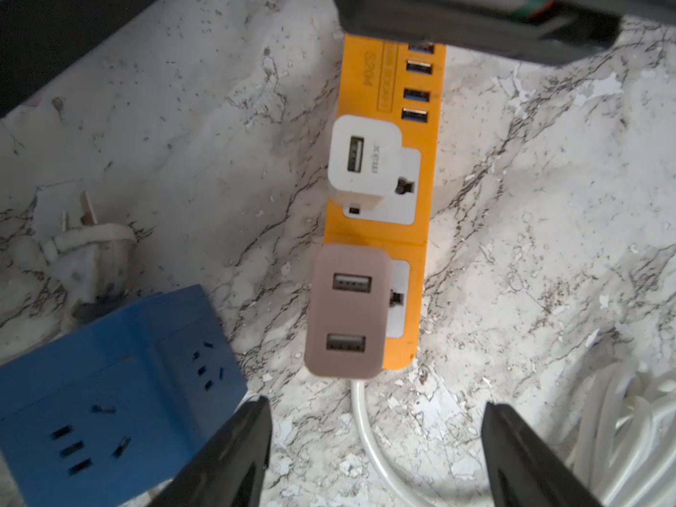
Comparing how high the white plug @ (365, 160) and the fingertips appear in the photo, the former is higher.
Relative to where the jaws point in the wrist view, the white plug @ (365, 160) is 5.7 centimeters up.
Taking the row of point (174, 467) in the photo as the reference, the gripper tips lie above it.
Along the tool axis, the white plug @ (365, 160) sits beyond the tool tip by 5.5 centimeters.
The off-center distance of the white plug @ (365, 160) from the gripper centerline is 0.3 centimeters left.
